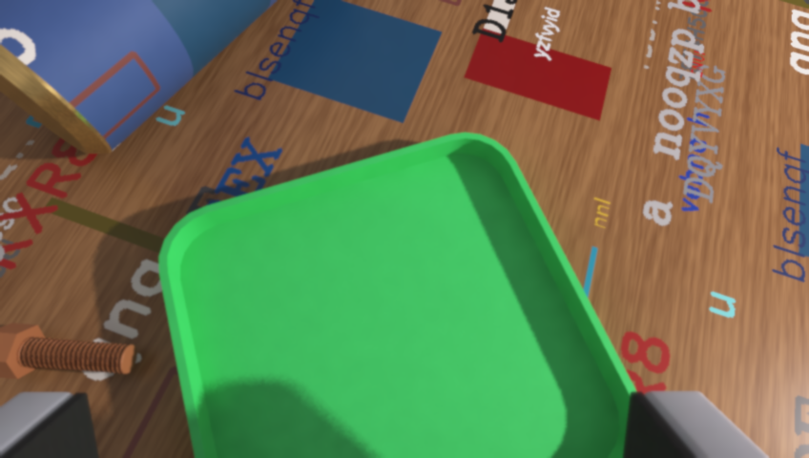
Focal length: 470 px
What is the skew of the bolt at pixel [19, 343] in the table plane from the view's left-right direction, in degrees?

4

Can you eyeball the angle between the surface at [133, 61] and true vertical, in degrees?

16

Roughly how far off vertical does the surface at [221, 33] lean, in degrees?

12

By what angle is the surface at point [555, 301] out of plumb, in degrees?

90

